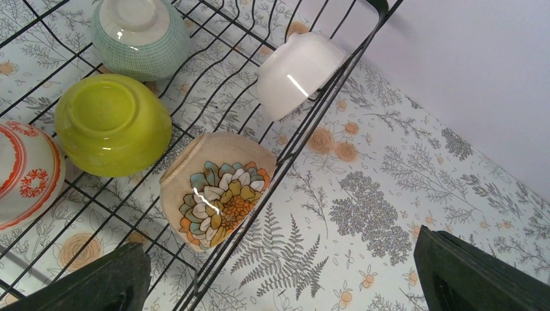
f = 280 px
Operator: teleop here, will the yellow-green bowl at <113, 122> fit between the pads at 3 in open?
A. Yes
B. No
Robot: B.
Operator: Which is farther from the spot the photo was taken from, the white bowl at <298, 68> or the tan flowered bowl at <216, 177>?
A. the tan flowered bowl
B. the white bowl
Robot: B.
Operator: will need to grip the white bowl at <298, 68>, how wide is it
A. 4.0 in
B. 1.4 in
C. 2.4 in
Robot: C.
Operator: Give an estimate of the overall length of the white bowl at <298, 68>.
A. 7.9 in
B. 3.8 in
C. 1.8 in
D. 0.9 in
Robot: B.
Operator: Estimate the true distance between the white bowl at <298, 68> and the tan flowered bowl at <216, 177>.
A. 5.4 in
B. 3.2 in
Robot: A.
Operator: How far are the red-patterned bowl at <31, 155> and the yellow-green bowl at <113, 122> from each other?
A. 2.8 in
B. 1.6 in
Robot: A.
